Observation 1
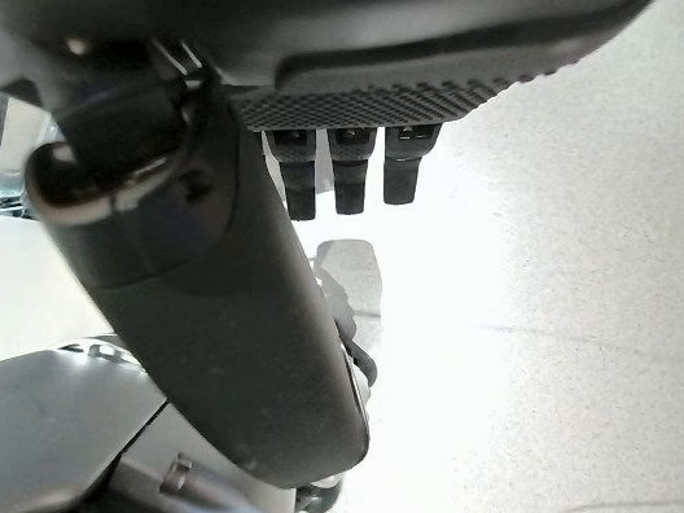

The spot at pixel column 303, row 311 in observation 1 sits 7.4 centimeters from the camera.
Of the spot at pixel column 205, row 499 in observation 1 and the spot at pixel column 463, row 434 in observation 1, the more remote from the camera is the spot at pixel column 463, row 434 in observation 1.
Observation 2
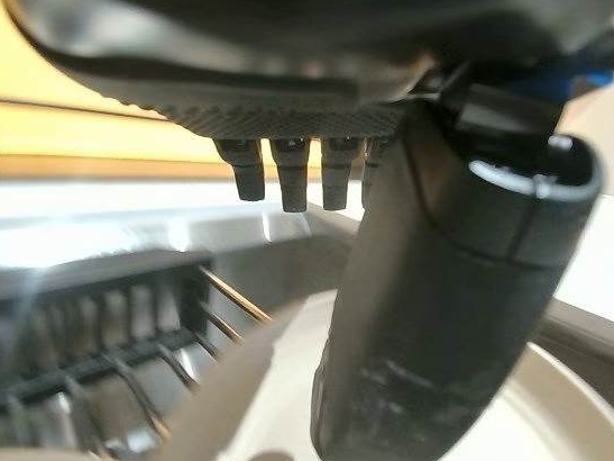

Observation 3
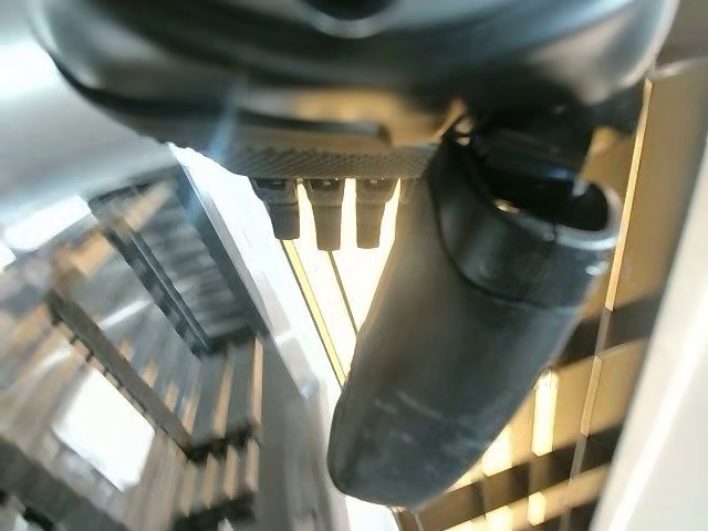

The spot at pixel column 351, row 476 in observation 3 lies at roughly 9.3 centimeters from the camera.
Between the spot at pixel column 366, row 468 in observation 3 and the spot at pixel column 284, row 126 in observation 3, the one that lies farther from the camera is the spot at pixel column 366, row 468 in observation 3.
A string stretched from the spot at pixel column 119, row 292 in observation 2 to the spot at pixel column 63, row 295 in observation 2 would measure 3.9 centimeters.
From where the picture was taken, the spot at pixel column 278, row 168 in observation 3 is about 7.1 centimeters away.
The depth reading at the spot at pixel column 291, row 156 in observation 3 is 6.6 centimeters.
